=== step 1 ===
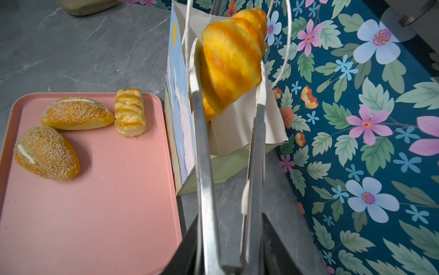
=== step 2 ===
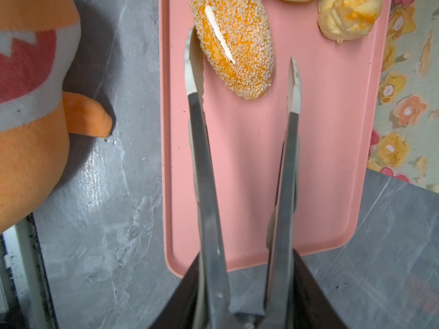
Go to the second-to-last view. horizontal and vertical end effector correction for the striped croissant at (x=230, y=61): Right 0.2 cm, up 8.0 cm.
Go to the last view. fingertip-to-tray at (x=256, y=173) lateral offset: Right 1.5 cm.
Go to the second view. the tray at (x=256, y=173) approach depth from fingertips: 14.1 cm.
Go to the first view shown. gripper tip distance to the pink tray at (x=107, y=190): 33.0 cm.
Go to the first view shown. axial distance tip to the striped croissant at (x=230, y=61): 6.0 cm.
